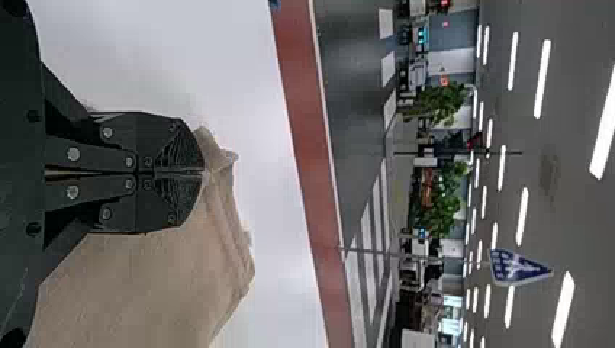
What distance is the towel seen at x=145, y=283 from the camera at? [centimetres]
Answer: 25.9 centimetres
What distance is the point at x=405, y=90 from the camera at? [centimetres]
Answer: 902.3 centimetres
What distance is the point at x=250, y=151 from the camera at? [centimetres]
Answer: 41.5 centimetres
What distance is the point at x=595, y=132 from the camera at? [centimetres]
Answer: 352.2 centimetres
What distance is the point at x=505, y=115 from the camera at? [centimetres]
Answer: 800.2 centimetres
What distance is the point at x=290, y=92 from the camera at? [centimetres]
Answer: 247.9 centimetres
